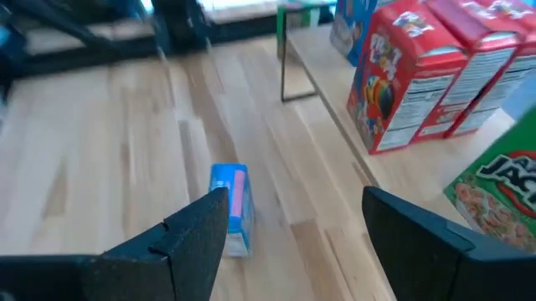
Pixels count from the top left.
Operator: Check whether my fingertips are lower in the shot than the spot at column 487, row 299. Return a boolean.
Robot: False
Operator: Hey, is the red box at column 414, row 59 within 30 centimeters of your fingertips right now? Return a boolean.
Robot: True
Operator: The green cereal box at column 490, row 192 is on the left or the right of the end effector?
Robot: right
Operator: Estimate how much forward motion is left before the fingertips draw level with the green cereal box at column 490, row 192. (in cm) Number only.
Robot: 9
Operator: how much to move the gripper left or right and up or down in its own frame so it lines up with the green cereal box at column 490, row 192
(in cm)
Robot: right by 16; down by 5
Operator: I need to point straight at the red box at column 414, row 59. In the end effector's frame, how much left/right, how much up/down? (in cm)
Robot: right by 9; up by 5
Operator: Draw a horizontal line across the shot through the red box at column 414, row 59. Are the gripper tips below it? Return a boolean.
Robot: True
